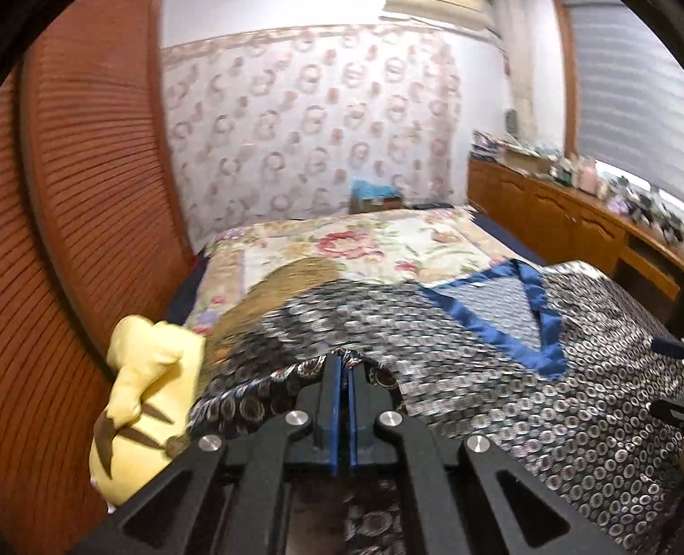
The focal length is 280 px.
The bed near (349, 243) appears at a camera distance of 46.5 inches.
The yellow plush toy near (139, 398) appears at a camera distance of 12.6 inches.
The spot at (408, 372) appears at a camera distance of 9.5 inches.
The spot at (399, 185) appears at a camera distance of 81.1 inches.
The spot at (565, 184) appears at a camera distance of 52.2 inches.
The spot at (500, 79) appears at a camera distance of 66.1 inches.
